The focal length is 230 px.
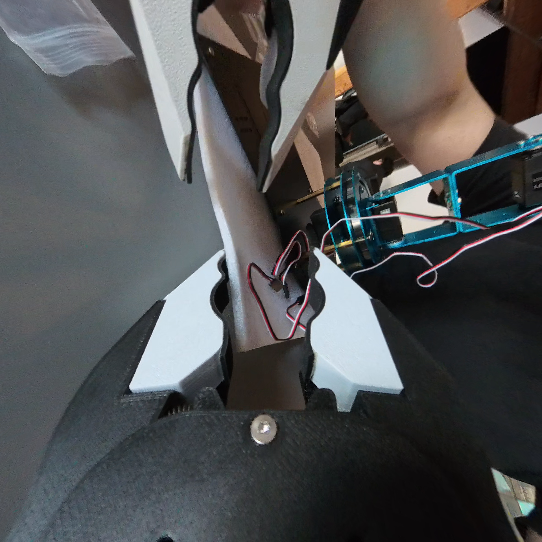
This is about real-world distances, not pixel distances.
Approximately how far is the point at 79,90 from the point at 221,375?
14.1 centimetres

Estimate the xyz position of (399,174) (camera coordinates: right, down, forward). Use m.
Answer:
(1.828, -1.370, 3.240)

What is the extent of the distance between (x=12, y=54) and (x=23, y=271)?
0.09 meters

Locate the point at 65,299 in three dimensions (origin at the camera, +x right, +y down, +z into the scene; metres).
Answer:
(-0.077, 0.011, 0.085)

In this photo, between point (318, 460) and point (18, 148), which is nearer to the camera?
point (318, 460)

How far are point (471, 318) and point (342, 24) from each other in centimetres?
35.3

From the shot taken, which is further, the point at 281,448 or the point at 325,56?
the point at 325,56

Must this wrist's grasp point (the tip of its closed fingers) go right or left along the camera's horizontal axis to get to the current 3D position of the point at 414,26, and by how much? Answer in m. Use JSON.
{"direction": "right", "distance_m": 0.136}

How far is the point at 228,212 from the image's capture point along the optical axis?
162 mm

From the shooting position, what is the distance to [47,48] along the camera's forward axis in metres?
0.10

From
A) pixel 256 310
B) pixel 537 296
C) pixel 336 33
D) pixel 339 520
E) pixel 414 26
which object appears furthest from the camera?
pixel 537 296

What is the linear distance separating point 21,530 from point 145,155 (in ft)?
0.46

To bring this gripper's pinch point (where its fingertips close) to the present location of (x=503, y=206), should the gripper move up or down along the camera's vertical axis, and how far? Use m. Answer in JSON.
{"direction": "up", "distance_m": 0.074}

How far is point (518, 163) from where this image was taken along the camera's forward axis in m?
0.18

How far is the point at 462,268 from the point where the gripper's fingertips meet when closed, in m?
0.33

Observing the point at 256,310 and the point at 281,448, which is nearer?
the point at 281,448

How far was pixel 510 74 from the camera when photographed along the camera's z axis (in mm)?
3627

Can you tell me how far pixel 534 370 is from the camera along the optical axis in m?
0.26

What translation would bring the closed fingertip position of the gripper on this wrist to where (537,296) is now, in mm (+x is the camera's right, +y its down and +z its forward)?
(325, 45, 124)

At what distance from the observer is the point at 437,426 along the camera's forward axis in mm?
54

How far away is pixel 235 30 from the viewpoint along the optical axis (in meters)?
0.25

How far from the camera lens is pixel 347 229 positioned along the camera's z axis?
22.1 centimetres

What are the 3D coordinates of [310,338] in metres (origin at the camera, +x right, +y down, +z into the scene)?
(0.013, 0.022, 0.076)

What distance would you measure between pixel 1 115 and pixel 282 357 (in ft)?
0.65

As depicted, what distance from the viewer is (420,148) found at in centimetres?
31.4

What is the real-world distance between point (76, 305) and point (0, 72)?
90 millimetres

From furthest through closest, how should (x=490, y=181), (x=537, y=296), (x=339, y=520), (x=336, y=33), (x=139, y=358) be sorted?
(x=490, y=181), (x=537, y=296), (x=336, y=33), (x=139, y=358), (x=339, y=520)
